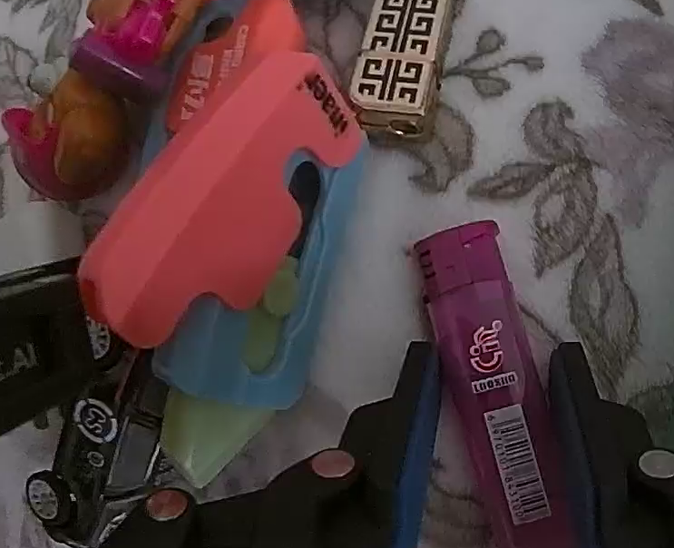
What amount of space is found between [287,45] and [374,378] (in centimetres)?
8.9

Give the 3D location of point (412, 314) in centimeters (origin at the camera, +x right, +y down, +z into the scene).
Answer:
(1.8, 1.0, 13.4)

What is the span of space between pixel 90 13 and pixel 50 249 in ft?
0.241

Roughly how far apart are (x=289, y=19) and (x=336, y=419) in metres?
0.105

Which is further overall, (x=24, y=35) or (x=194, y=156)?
(x=24, y=35)

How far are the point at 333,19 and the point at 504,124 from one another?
6.4cm

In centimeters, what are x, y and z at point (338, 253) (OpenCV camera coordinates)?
(0.0, -0.5, 14.2)

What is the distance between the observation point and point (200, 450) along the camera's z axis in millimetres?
115

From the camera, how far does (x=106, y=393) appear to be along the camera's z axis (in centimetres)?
12.1

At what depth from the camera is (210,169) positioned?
103 mm

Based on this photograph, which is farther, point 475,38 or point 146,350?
point 475,38

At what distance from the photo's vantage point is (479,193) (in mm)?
135

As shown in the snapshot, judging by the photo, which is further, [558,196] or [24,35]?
[24,35]

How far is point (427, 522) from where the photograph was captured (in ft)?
0.407

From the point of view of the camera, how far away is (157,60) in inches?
5.24

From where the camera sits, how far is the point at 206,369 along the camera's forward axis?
11.1cm

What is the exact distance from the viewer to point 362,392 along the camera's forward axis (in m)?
0.134
